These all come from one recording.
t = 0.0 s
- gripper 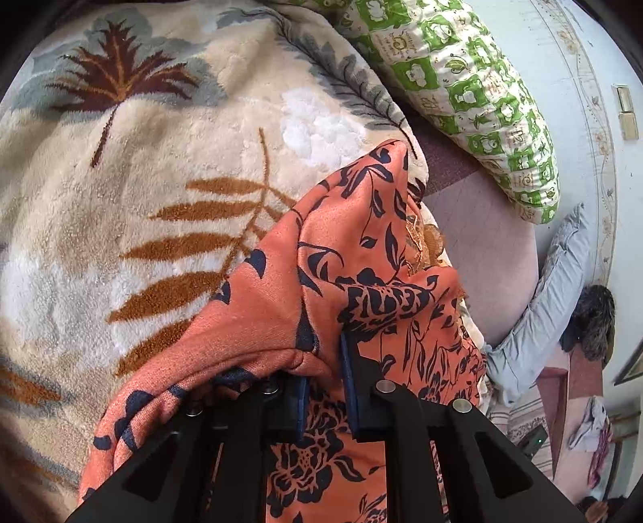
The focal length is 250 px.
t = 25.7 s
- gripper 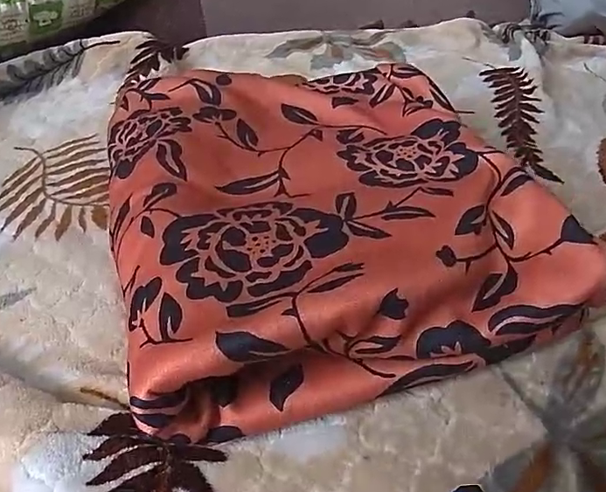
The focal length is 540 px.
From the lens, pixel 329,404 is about 25.3 cm away.
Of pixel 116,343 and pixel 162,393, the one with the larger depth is pixel 116,343.
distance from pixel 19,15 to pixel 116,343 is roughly 37.5 cm
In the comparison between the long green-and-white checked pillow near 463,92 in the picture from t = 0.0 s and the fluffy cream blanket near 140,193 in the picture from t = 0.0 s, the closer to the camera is the fluffy cream blanket.
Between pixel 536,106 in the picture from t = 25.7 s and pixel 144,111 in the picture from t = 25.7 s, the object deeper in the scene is pixel 536,106 in the picture from t = 25.7 s.
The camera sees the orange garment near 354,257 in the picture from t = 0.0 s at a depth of 12.5 cm.
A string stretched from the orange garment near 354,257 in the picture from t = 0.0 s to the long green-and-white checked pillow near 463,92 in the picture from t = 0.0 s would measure 26.0 cm.
